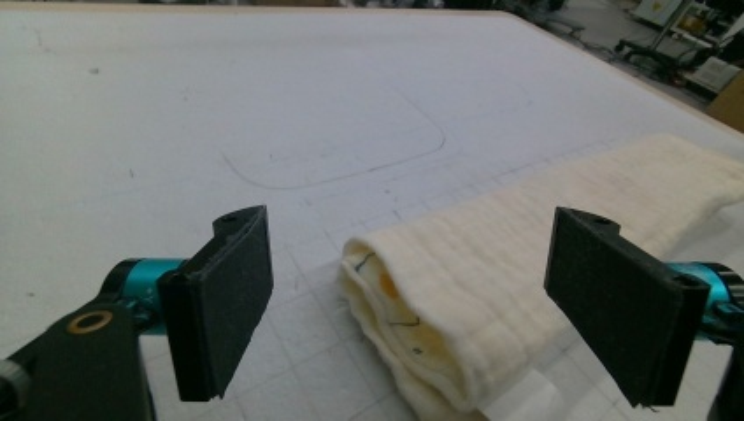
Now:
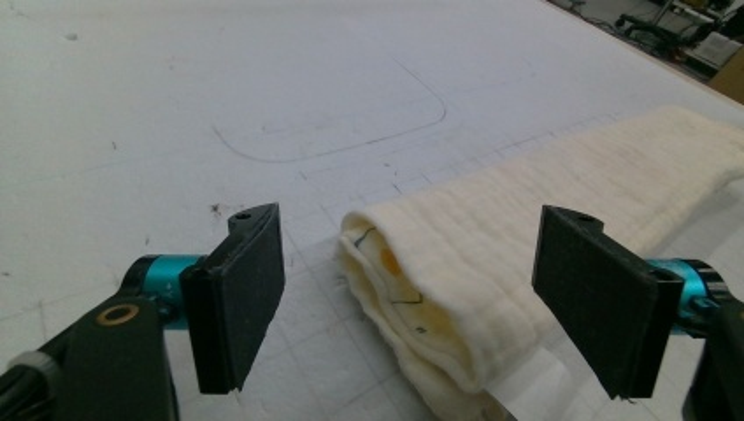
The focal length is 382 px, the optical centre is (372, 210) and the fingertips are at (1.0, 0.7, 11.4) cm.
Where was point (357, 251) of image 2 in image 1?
[357, 275]
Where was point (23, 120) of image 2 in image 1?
[48, 149]
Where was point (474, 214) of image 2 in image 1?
[469, 241]
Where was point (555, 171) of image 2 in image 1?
[548, 198]
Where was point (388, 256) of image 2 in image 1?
[387, 281]
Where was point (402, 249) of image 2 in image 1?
[400, 274]
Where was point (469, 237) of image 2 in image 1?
[463, 263]
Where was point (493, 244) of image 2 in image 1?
[487, 270]
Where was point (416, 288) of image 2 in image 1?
[413, 311]
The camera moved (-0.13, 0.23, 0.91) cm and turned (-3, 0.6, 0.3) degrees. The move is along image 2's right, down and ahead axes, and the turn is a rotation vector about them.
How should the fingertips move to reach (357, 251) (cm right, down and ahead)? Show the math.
Match in image 1: (357, 275)
Lens distortion: small
Without the rotation = (357, 275) rotated by (3, -0.6, -0.3) degrees = (353, 255)
Shift in x = 353 - 357 = -4 px, too small to triangulate
Depth by eye ~ 12.5 cm
Right of the camera = (x - centre x) * depth / focal length = (357 - 372) * 12.5 / 382 = -0.5 cm
Down from the camera = (y - centre y) * depth / focal length = (251 - 210) * 12.5 / 382 = 1.3 cm
Offset = (right, down, depth) - fingertips = (-0.5, 1.3, 12.5) - (1.0, 0.7, 11.4) = (-1.5, 0.6, 1.1) cm
Between the fingers? maybe
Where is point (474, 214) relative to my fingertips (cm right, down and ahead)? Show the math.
Match in image 1: (469, 241)
Lens distortion: small
Without the rotation = (469, 241) rotated by (3, -0.6, -0.3) degrees = (465, 220)
Shift in x = 465 - 474 = -9 px, too small to triangulate
Depth by eye ~ 14.4 cm
Right of the camera = (x - centre x) * depth / focal length = (474 - 372) * 14.4 / 382 = 3.8 cm
Down from the camera = (y - centre y) * depth / focal length = (214 - 210) * 14.4 / 382 = 0.2 cm
Offset = (right, down, depth) - fingertips = (3.8, 0.2, 14.4) - (1.0, 0.7, 11.4) = (2.8, -0.5, 3.0) cm
Between the fingers? no
